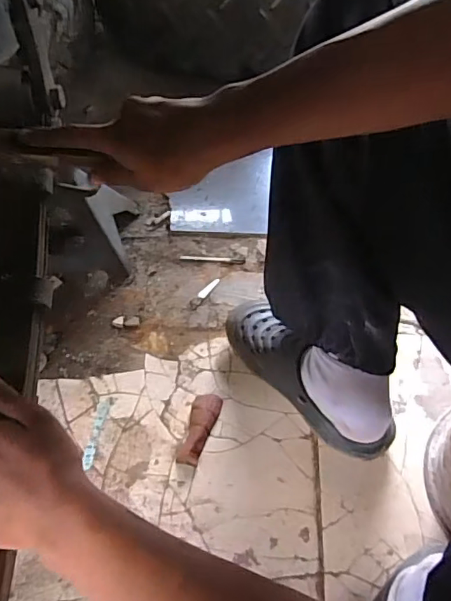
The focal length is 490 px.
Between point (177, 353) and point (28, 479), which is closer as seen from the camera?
point (28, 479)

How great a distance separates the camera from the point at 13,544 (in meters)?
0.35

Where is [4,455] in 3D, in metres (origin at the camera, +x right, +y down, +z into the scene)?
(-0.159, 0.111, 0.343)

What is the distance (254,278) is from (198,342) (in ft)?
0.48

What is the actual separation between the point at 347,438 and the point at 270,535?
0.472ft

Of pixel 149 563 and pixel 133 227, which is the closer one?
pixel 149 563

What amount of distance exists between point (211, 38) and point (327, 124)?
0.72m

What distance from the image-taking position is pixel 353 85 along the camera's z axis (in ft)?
1.17

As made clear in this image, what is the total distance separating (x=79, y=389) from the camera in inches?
27.33

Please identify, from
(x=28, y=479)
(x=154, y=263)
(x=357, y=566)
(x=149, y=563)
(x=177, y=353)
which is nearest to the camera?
(x=149, y=563)

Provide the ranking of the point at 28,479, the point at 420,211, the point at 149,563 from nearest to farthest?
the point at 149,563 < the point at 28,479 < the point at 420,211

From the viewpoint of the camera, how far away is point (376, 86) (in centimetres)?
35.4

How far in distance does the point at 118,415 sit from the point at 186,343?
146 mm

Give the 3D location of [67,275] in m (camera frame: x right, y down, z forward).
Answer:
(-0.267, -0.042, 0.810)

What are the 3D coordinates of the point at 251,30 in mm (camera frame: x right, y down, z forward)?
(48, -526, 963)

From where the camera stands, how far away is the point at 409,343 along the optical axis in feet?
2.37

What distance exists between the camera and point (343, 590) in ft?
1.80

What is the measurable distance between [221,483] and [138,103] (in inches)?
17.67

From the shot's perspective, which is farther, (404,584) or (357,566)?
(357,566)

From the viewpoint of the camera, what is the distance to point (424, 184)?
475 mm

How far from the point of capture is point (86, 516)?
0.32 metres

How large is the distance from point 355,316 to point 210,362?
252mm

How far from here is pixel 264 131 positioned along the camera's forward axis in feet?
1.26
